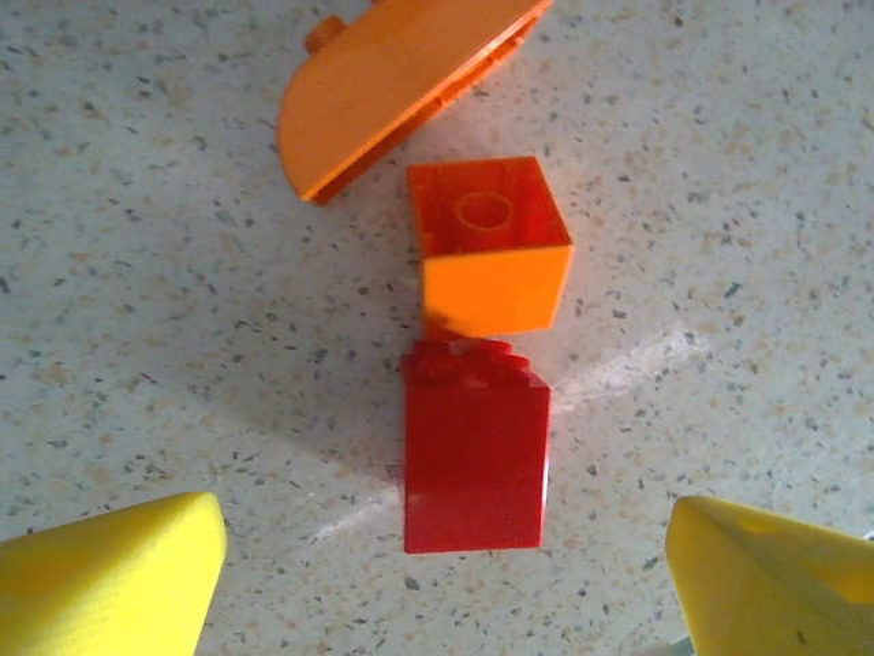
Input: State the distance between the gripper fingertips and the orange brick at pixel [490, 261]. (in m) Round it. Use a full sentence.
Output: The gap from the gripper tips to the orange brick at pixel [490, 261] is around 0.05 meters.
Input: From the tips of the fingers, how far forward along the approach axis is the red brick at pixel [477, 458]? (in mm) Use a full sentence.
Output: Along the tool axis, the red brick at pixel [477, 458] sits beyond the tool tip by 24 millimeters.
